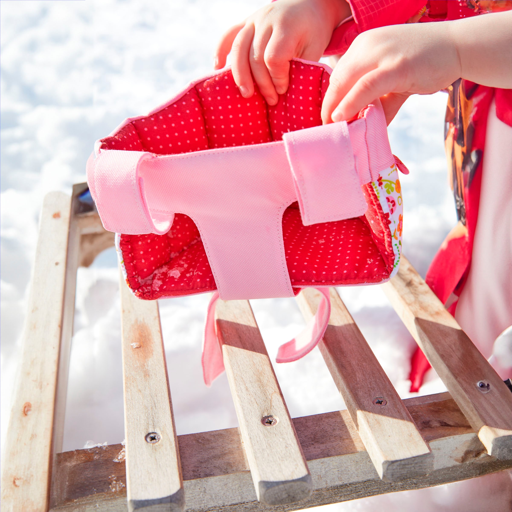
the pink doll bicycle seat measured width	20.0 cm
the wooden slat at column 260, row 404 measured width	3.2 cm
